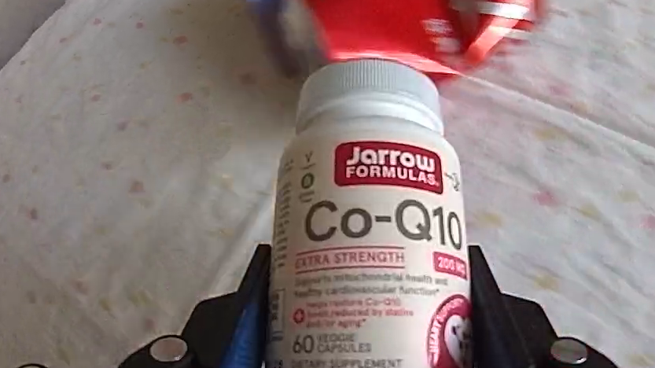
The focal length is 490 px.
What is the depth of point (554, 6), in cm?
26.1
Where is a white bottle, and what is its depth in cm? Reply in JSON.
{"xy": [369, 325], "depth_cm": 8.9}
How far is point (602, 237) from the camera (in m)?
0.180
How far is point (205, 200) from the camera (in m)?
0.223
